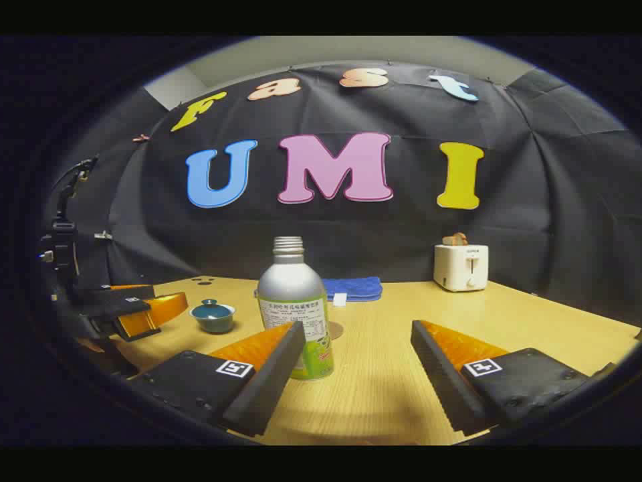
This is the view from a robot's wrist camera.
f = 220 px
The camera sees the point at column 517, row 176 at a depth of 48 cm.
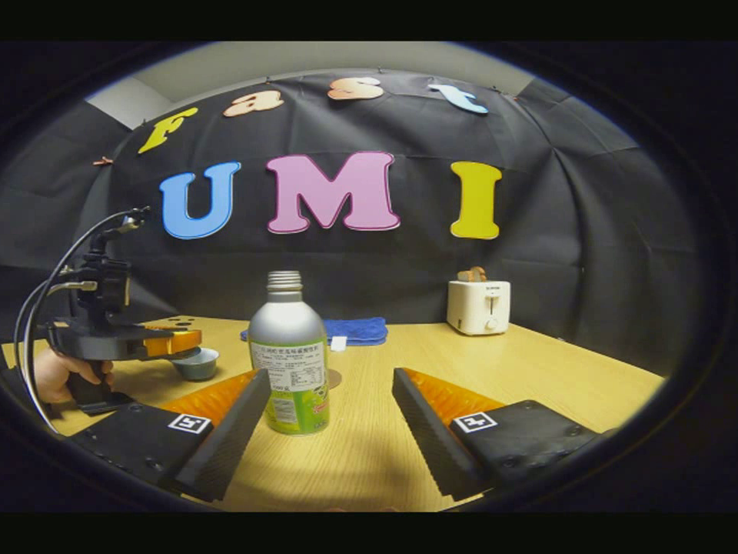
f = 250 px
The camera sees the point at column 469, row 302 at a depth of 55 cm.
